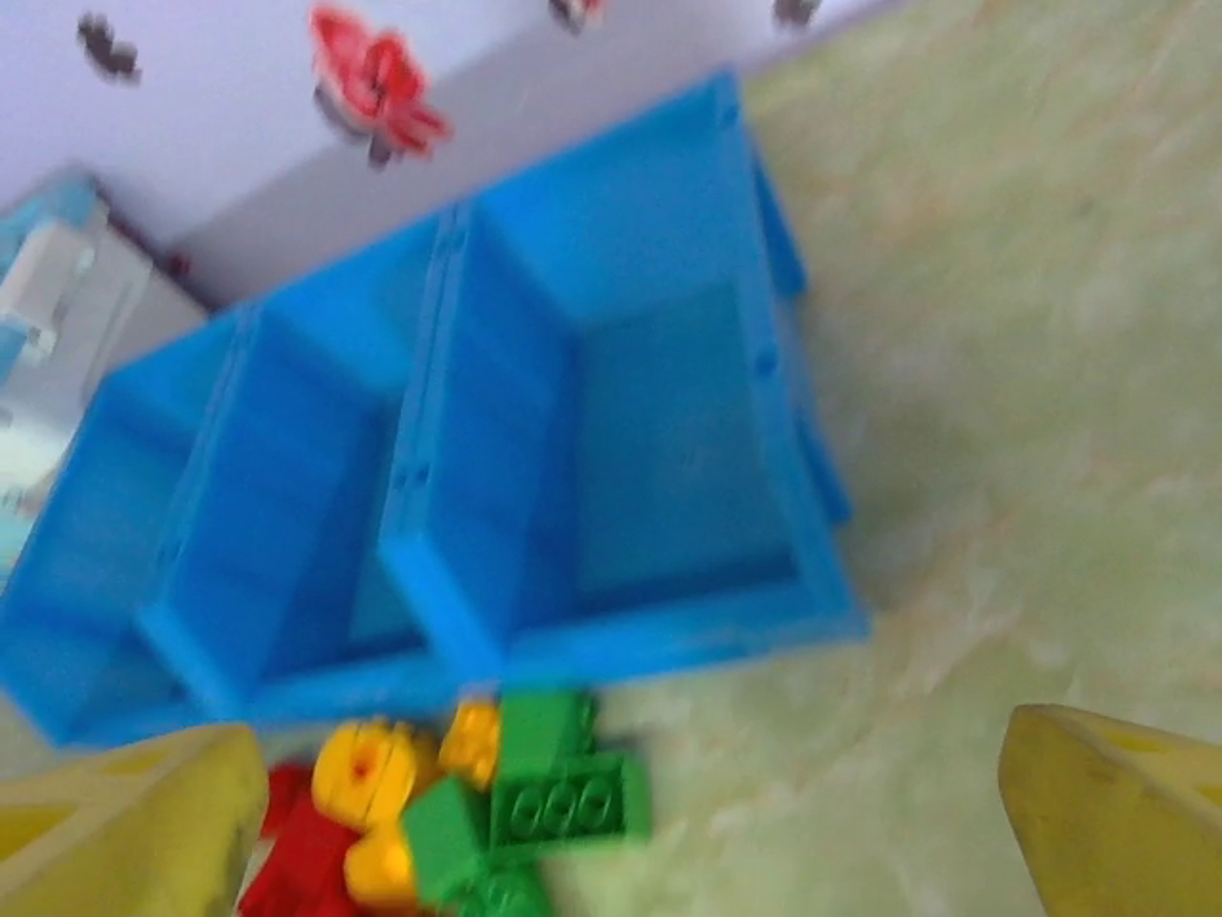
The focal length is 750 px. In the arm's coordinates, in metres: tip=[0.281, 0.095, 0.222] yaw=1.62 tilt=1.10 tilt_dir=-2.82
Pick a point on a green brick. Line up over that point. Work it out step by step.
Green brick: pixel (564, 803)
Spot straight below the gripper: (934, 879)
Gap right in the image ≈ -0.133 m
Gap up in the image ≈ 0.035 m
Image right, in the arm's axes = (cos(yaw), sin(yaw)) = (cos(1.62), sin(1.62)) = (-0.049, 0.999)
Image up, in the arm's axes = (-sin(yaw), cos(yaw)) = (-0.999, -0.049)
Move = gap right × image right + gap up × image up = -0.133 × (-0.049, 0.999) + 0.035 × (-0.999, -0.049) = (-0.028, -0.135) m
Target = tip + move = (0.281, 0.095) + (-0.028, -0.135) = (0.253, -0.040) m
Distance to move = √((-0.028)² + (-0.135)²) = 0.138 m
Already lined up (within 0.02 m)? 0.138 ≥ 0.02, so no
